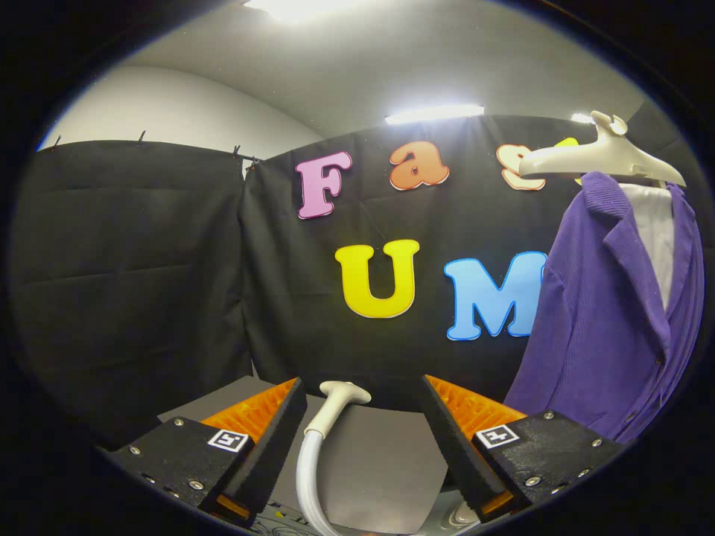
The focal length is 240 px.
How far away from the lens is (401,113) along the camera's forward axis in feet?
7.908

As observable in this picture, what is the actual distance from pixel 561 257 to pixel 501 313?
551 mm

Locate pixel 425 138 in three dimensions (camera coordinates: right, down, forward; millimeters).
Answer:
(272, -601, 829)

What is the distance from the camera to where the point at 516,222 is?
0.691 m

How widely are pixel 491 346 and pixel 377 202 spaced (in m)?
0.709

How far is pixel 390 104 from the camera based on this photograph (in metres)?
2.206

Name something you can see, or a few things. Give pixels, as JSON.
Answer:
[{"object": "purple jacket", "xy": [609, 327]}, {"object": "grey tabletop", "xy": [382, 461]}, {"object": "white shirt", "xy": [654, 223]}, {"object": "pale hanger", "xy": [602, 158]}]

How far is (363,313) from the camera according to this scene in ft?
2.778

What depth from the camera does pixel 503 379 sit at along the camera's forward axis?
655 mm

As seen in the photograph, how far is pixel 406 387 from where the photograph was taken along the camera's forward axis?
2.511 ft

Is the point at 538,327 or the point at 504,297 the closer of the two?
the point at 538,327

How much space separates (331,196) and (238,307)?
0.668 metres

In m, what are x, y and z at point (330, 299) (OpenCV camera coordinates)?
(-0.100, 0.133, 0.886)

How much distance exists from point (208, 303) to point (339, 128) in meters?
2.956

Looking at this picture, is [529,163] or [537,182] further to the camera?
[537,182]

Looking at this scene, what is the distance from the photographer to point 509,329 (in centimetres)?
66.6

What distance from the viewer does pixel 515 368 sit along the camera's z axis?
2.118 feet

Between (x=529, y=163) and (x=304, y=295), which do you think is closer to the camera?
(x=529, y=163)
